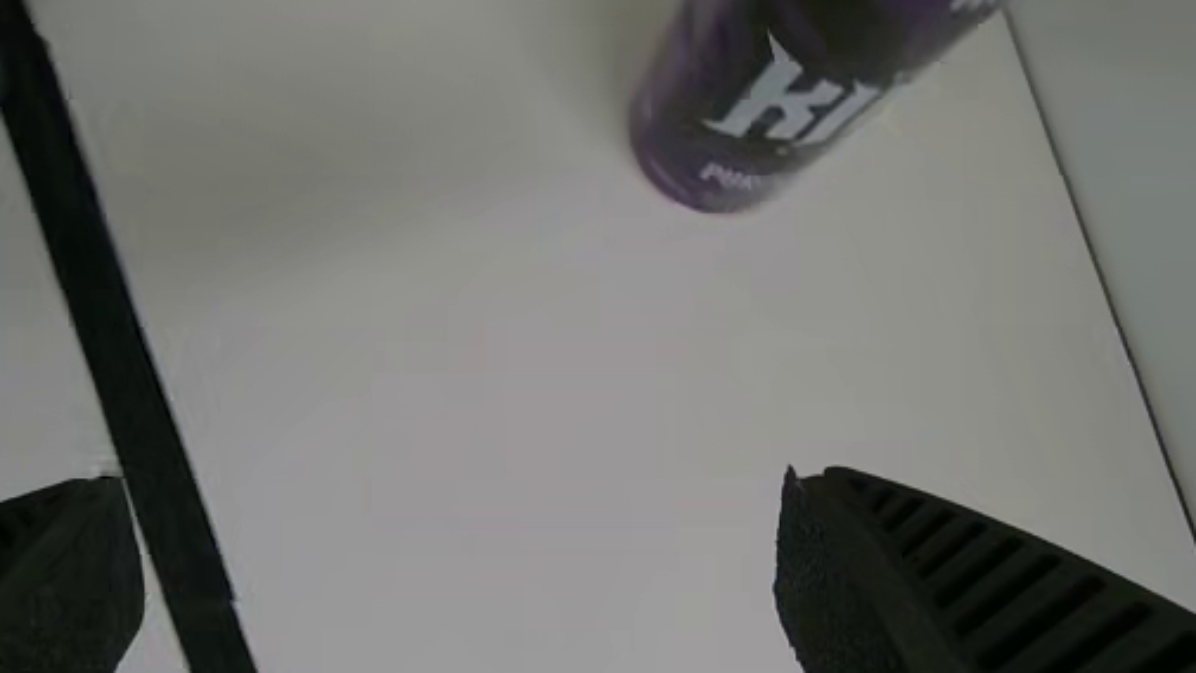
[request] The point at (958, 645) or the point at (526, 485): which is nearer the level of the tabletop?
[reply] It's the point at (526, 485).
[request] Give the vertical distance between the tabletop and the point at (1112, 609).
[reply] Its height is 204mm.
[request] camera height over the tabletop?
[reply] It's 281mm up.
